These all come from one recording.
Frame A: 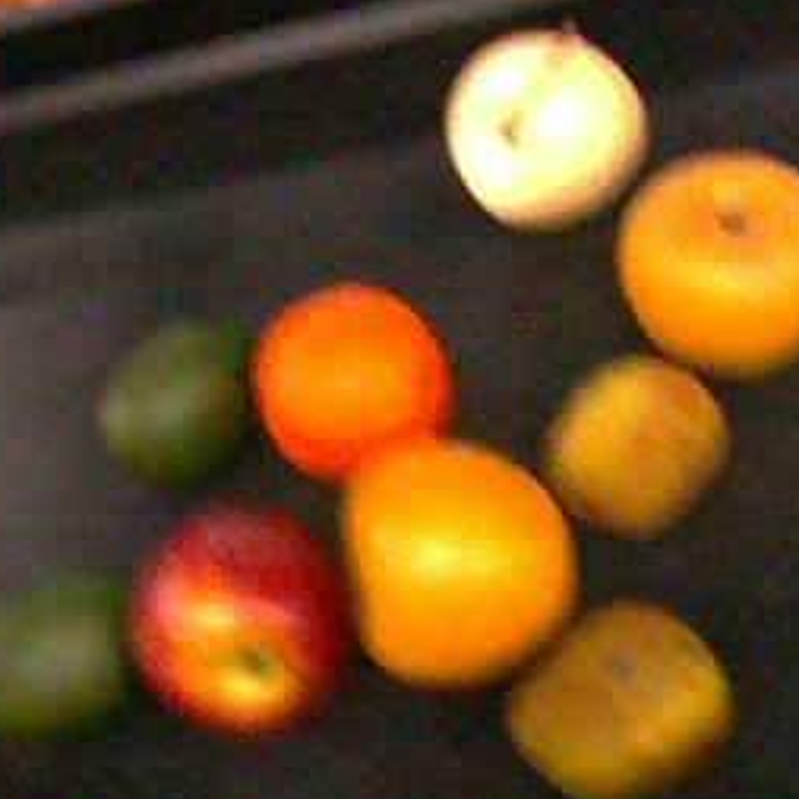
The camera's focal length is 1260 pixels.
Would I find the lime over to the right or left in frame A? left
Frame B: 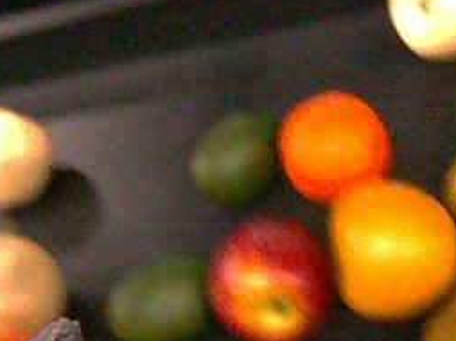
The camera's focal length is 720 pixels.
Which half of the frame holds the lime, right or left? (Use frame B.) left
